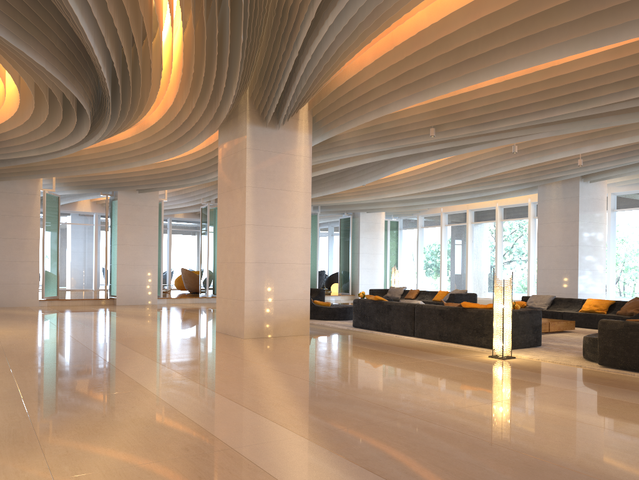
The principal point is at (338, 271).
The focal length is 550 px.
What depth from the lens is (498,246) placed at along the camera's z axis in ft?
63.9

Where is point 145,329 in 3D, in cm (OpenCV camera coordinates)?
(-359, 107, 1029)

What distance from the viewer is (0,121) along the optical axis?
1079 cm

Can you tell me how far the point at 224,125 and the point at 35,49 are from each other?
12.7 feet

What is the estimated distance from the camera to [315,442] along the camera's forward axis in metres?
3.61

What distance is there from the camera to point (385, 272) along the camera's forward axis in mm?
23508

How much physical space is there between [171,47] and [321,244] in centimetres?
2180

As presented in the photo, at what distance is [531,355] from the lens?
297 inches

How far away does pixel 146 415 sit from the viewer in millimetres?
4242

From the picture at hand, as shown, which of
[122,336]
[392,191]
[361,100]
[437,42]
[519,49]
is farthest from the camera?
[392,191]

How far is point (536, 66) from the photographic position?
300 inches

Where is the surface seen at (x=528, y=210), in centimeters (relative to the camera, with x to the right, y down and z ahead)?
(631, -202, 1836)

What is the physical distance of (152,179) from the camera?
15916mm

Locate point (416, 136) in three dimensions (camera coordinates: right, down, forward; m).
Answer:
(1.43, -2.47, 10.13)

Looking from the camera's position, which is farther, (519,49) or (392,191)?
(392,191)

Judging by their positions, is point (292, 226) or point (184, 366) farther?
point (292, 226)

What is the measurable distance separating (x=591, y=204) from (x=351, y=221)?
390 inches

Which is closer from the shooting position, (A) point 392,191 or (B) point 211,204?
(A) point 392,191

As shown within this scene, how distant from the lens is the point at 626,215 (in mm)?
15852

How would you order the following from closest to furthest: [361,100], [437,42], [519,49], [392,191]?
[519,49], [437,42], [361,100], [392,191]

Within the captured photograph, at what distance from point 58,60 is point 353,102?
4.14 metres

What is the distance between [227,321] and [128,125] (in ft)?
14.1

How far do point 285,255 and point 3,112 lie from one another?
633cm
